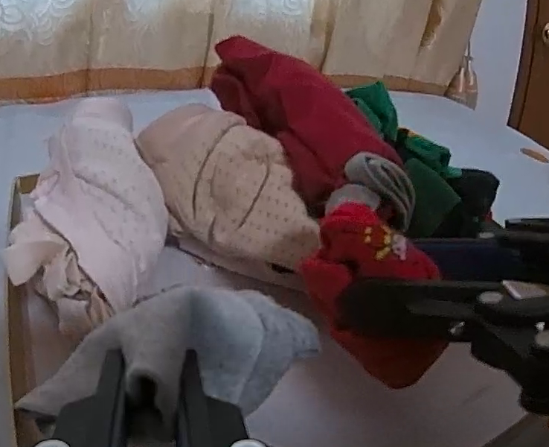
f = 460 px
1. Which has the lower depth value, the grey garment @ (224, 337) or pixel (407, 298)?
the grey garment @ (224, 337)
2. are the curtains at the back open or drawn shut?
drawn shut
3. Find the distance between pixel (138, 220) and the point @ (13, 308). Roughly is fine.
7 cm
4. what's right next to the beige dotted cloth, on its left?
a pale pink dotted cloth
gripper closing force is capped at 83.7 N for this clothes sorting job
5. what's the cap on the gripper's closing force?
83.7 N
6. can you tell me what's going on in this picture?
two dark grippers are holding pieces of clothing, one grey and one red, in front of a pile of crumpled clothes on a pale surface with curtains behind.
